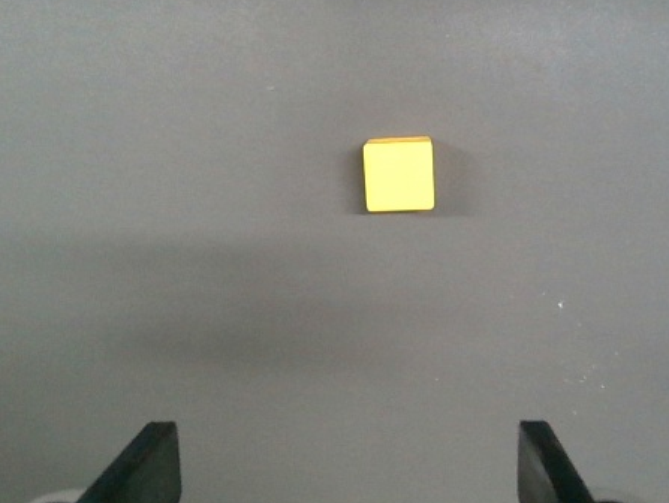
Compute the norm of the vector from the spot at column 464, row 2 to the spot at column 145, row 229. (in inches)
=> 12.6 inches
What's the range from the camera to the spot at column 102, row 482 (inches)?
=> 4.9 inches
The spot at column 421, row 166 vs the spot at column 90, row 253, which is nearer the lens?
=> the spot at column 421, row 166
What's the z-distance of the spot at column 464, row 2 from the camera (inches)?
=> 16.9 inches
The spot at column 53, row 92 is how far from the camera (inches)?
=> 19.2 inches
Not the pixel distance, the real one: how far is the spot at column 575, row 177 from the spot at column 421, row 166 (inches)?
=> 5.3 inches
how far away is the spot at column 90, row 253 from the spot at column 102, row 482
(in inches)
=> 16.9 inches
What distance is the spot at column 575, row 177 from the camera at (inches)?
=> 17.8 inches
